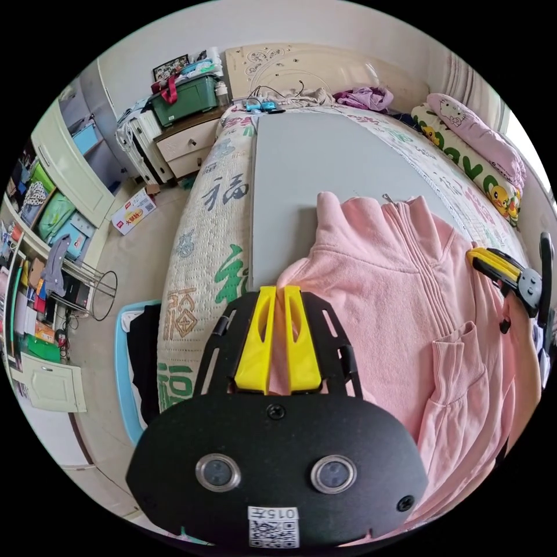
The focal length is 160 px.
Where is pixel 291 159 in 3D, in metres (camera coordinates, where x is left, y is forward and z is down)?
(-0.020, 0.284, -0.260)

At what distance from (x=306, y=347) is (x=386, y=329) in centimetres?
11.1

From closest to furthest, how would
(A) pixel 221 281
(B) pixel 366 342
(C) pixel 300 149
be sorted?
(B) pixel 366 342, (A) pixel 221 281, (C) pixel 300 149

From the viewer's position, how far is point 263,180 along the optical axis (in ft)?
0.832

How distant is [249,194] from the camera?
0.259 m

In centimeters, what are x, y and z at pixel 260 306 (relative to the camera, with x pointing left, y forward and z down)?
(1.4, 10.1, 1.5)

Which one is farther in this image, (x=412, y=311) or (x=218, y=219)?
(x=218, y=219)

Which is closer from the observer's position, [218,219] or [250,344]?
[250,344]

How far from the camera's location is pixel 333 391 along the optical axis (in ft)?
0.180

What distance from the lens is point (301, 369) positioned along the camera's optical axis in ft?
0.212

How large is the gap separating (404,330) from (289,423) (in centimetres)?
15.4

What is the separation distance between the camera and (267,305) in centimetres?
10.6

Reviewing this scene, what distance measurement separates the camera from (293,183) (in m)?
0.243

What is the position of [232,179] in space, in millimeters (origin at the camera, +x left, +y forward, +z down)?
(103, 288, -214)

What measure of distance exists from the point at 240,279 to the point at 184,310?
0.085m

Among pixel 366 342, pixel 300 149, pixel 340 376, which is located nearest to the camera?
pixel 340 376

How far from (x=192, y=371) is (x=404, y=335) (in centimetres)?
23.1

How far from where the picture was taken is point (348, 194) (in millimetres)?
213

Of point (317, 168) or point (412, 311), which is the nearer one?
point (412, 311)

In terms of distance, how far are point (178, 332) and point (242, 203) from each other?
218 mm

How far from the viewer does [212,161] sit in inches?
13.61

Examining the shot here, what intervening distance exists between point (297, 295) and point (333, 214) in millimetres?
116

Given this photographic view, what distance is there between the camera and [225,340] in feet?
0.253
